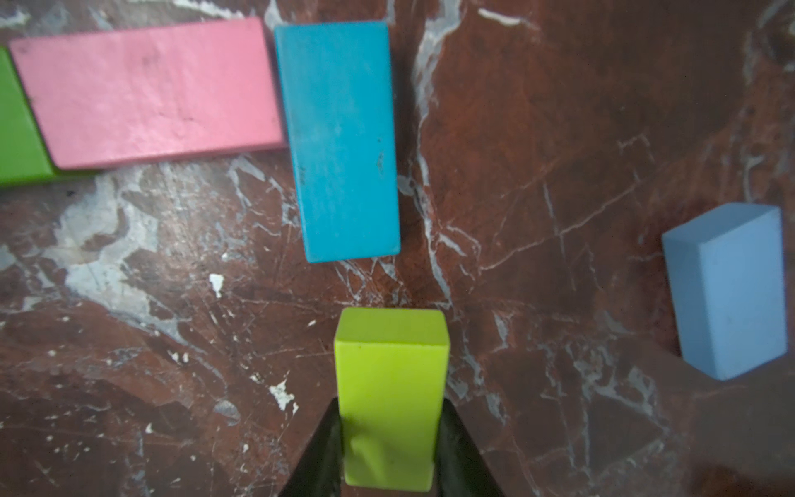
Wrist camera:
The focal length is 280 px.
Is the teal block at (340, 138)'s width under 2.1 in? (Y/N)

Y

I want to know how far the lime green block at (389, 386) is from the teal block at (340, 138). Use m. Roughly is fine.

0.07 m

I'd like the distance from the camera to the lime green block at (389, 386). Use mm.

77 mm or so.

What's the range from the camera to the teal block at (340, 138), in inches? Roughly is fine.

It's 3 in away.

